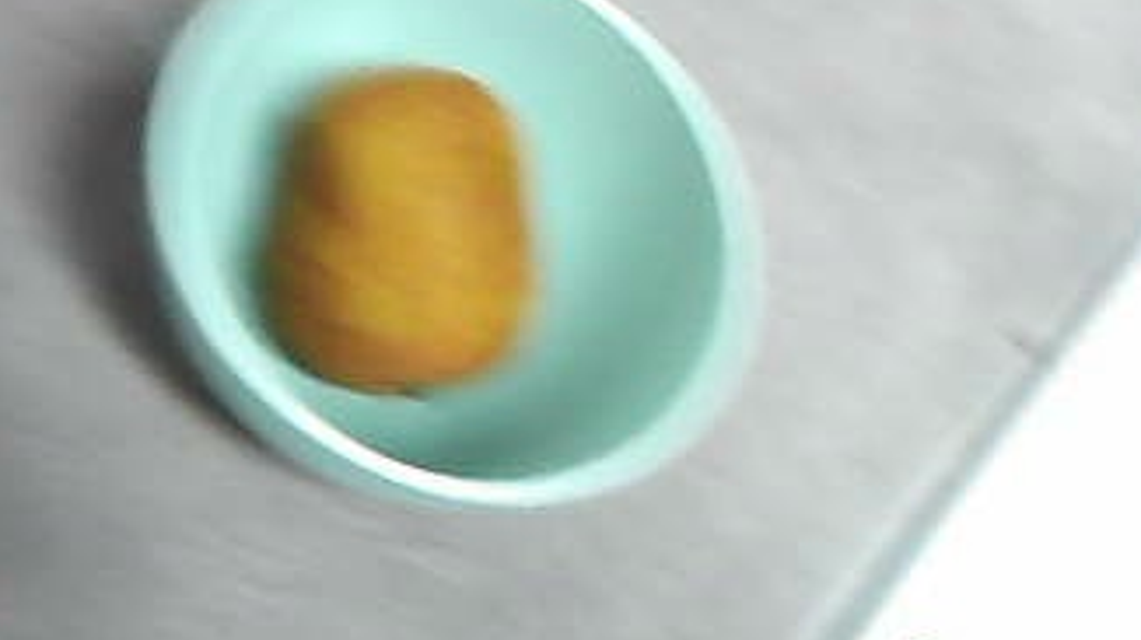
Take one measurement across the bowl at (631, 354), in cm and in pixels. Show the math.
Actual span ≈ 12.5 cm
Edge pixels: (148, 216), (750, 216)
Span in pixels = 750 - 148 = 602 px
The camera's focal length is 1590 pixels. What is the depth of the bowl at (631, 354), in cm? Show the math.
Distance = focal length × actual span / span in pixels = 1590 × 12.5 / 602 = 33.0 cm
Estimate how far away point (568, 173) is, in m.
0.36
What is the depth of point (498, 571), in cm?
34.0
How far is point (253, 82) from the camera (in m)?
0.32
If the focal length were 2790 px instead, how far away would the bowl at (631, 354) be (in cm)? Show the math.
Distance = focal length × actual span / span in pixels = 2790 × 12.5 / 602 = 57.9 cm
